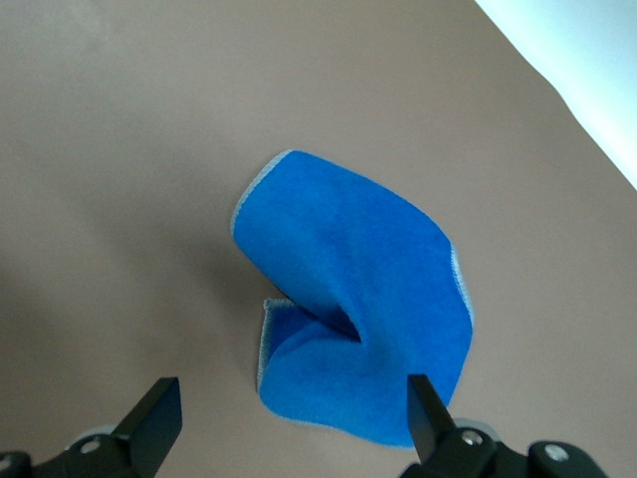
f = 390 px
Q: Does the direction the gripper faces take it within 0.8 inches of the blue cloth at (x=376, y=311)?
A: No.
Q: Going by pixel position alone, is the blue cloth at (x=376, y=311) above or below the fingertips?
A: Above.
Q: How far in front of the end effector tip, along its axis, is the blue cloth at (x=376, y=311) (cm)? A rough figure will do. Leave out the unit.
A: 6
